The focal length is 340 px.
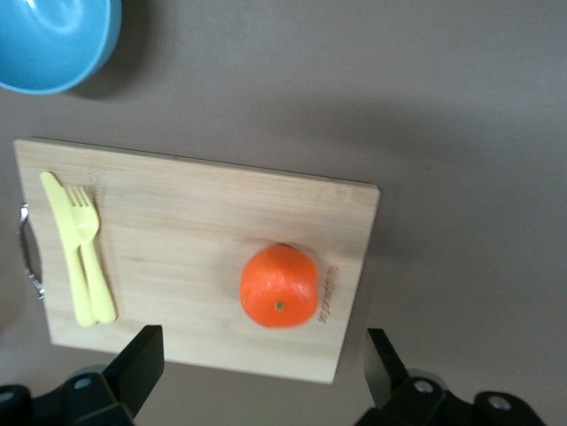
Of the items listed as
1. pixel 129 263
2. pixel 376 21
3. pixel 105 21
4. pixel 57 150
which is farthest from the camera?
pixel 129 263

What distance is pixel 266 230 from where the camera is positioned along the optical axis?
326mm

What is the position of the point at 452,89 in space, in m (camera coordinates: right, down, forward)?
(0.138, -0.106, 0.284)

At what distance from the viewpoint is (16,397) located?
0.326 ft

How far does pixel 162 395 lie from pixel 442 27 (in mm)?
496

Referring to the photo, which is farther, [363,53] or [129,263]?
[129,263]

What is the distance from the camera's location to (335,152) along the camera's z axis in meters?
0.308

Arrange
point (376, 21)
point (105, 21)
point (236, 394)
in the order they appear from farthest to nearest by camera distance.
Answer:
point (236, 394) > point (376, 21) > point (105, 21)

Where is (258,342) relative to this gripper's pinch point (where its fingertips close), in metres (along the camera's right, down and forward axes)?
(-0.021, 0.076, 0.216)

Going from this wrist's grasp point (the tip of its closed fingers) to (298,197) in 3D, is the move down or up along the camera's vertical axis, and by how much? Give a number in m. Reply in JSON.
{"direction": "up", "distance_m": 0.080}

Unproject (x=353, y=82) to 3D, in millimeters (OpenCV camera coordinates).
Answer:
(56, -111, 285)

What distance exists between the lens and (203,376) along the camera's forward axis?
0.417 metres

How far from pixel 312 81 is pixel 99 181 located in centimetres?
21.2

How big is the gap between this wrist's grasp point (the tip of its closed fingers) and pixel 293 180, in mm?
171

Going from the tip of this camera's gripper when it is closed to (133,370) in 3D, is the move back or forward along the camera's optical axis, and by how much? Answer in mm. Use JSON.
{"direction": "back", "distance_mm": 41}

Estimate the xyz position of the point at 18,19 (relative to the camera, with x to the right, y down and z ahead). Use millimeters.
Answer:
(-208, -153, 265)

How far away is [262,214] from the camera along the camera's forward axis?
0.320 metres

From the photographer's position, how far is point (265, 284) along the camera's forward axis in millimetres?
286

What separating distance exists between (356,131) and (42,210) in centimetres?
30.7

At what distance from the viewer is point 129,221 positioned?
32.9 centimetres

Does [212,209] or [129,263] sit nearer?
[212,209]

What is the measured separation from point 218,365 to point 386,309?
20.2 cm

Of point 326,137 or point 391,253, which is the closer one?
point 326,137

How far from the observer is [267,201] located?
0.315 metres

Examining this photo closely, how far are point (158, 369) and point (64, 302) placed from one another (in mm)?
293

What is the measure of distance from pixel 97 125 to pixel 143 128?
0.139ft

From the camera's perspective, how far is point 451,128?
0.972 feet
